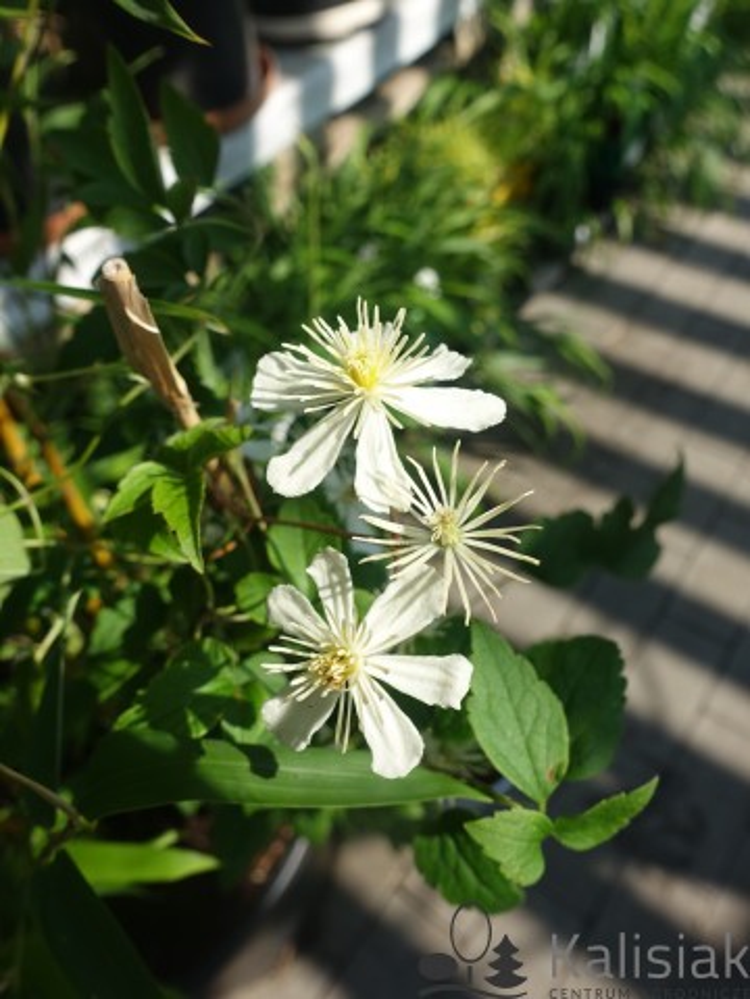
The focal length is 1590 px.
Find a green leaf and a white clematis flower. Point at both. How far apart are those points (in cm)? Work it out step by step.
Green leaf: pixel (240, 775), depth ≈ 33.0 cm
White clematis flower: pixel (363, 402), depth ≈ 31.5 cm
Offset in the image plane ≈ 8.1 cm
Depth offset = 33.0 − 31.5 = 1.5 cm
Distance = √(offset in the image plane² + depth offset²) = √(8.1² + 1.5²) = 8.2 cm
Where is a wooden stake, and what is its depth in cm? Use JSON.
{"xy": [144, 340], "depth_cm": 31.6}
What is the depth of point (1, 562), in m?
0.342
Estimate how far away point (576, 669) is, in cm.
36.6
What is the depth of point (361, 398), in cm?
31.4
